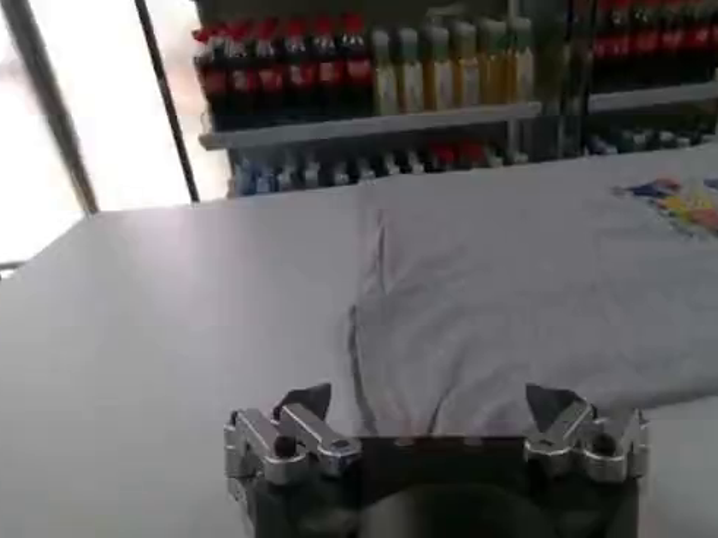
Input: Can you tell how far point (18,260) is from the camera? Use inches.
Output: Approx. 84.5 in
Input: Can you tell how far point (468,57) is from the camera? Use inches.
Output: Approx. 47.2 in
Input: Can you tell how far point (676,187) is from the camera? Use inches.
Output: Approx. 17.9 in
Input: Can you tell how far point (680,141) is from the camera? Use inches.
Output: Approx. 51.6 in
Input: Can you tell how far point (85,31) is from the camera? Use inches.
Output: Approx. 67.4 in
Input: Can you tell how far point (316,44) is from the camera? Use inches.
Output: Approx. 46.9 in
